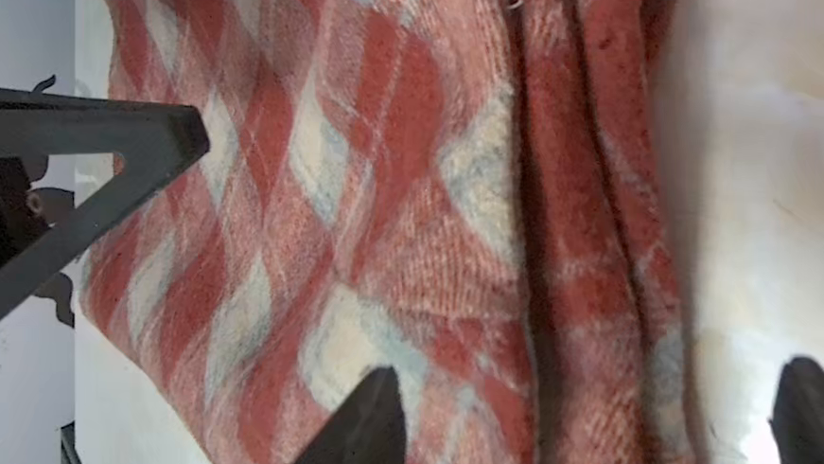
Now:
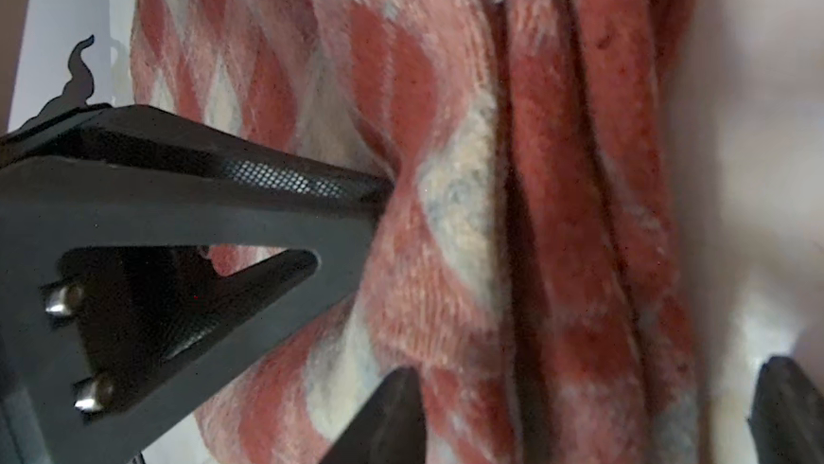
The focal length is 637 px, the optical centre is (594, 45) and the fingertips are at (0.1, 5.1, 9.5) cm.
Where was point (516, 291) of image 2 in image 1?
[530, 250]
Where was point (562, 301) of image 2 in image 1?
[572, 255]
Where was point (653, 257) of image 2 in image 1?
[645, 215]
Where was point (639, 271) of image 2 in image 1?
[633, 228]
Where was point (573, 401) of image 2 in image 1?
[581, 340]
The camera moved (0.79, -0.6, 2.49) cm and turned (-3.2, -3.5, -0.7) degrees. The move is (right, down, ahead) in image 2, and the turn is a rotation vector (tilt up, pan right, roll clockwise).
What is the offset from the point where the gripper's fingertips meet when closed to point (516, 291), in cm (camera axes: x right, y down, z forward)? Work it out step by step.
Match in image 1: (530, 250)
Lens distortion: small
Corrected for the turn = (530, 250) rotated by (3.2, 3.5, 0.7) degrees = (568, 210)
Disparity in y = 210 - 291 = -81 px
Pixels from centre = 210 - 45 = 165 px
Depth = (focal length · move down - pixels from centre · move ahead) / disparity = (637 · (-0.6) - 165 · 2.49) / (-81) = (-382.2 - 410.85) / (-81) = -793.05 / (-81) = 9.8 cm
Right of the camera ≈ -1.2 cm
Down from the camera ≈ 3.5 cm
Offset = (right, down, depth) - fingertips = (-1.2, 3.5, 9.8) - (0.1, 5.1, 9.5) = (-1.3, -1.6, 0.3) cm
Would closing now pinch that exact spot? maybe
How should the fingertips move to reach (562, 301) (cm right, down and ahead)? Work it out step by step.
Match in image 1: (572, 255)
Lens distortion: small
Corrected for the turn = (572, 255) rotated by (3.2, 3.5, 0.7) degrees = (609, 216)
Disparity in y = 216 - 301 = -85 px
Pixels from centre = 216 - 45 = 171 px
Depth = (focal length · move down - pixels from centre · move ahead) / disparity = (637 · (-0.6) - 171 · 2.49) / (-85) = (-382.2 - 425.79) / (-85) = -807.99 / (-85) = 9.5 cm
Right of the camera ≈ -0.5 cm
Down from the camera ≈ 3.6 cm
Offset = (right, down, depth) - fingertips = (-0.5, 3.6, 9.5) - (0.1, 5.1, 9.5) = (-0.6, -1.5, 0.0) cm
Would closing now pinch that exact spot? maybe
